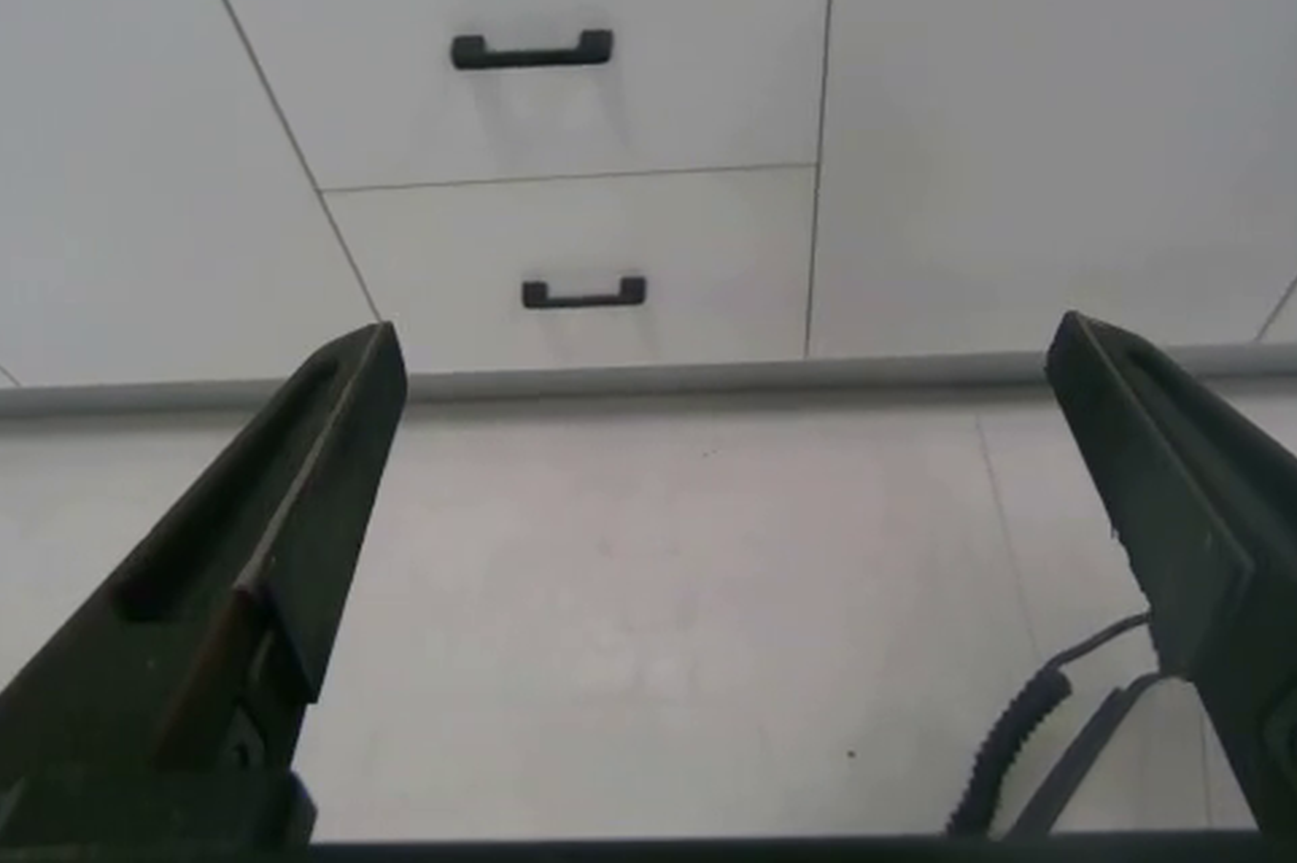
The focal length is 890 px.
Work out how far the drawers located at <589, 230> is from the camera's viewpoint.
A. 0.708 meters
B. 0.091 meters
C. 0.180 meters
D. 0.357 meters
A.
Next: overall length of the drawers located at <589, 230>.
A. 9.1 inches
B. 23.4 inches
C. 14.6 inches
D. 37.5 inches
C.
